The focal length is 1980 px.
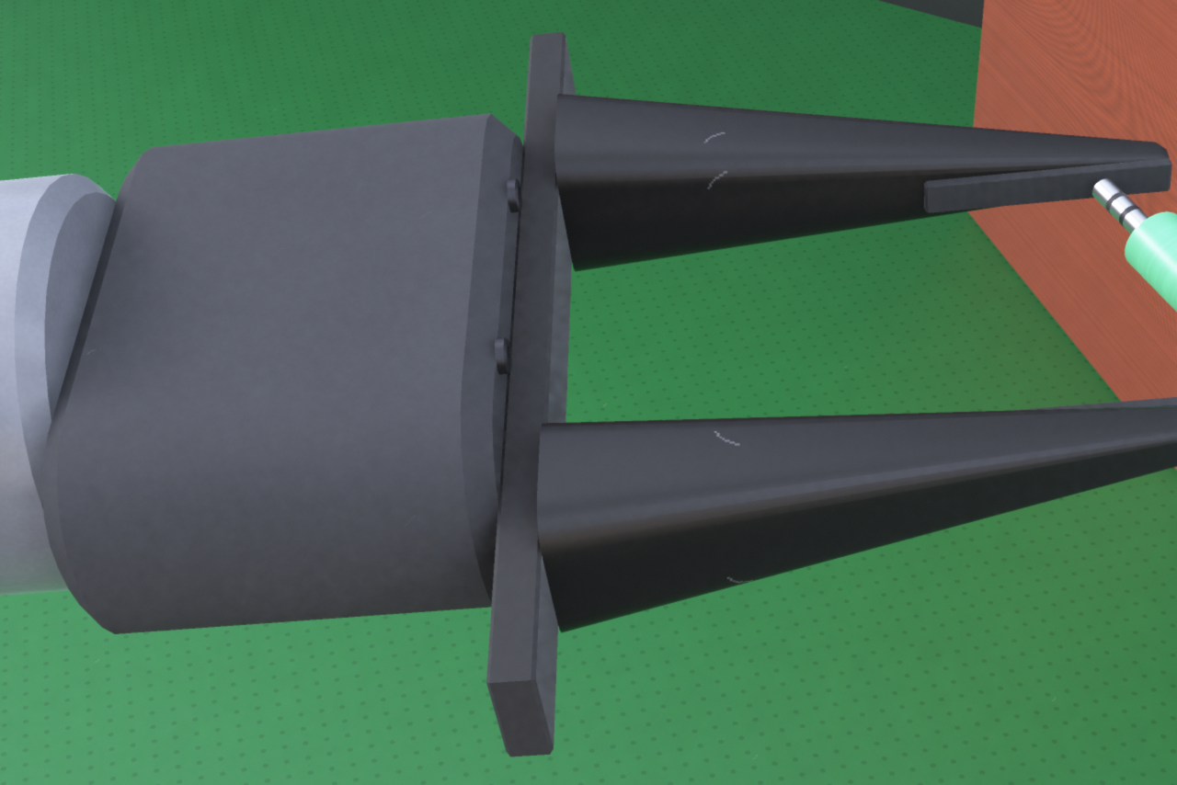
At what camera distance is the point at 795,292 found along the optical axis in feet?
7.281

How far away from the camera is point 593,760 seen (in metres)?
1.629

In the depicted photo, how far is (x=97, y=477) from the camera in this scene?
0.259m

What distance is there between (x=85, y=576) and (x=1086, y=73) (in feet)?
6.038

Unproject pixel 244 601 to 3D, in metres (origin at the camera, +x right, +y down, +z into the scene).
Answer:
(-0.046, 0.028, 0.266)

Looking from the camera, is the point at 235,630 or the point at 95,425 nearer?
the point at 95,425

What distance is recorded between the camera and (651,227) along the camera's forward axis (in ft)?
1.006

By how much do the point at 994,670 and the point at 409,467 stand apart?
151.3 centimetres

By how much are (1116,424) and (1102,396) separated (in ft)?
6.023

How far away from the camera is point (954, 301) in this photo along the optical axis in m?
2.195

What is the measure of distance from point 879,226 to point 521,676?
7.019 feet

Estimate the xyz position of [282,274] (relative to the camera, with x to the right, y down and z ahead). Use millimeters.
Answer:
(-43, -17, 279)

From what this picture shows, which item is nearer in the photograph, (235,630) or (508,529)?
(508,529)

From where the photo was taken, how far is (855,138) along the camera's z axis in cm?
30.1

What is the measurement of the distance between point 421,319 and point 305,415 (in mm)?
21

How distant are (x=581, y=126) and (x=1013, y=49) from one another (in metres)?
1.926

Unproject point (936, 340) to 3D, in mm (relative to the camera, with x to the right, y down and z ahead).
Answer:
(374, -56, 2130)

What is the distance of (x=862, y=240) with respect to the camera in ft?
7.578

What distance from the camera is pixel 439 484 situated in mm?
254

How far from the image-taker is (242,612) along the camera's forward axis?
0.268m
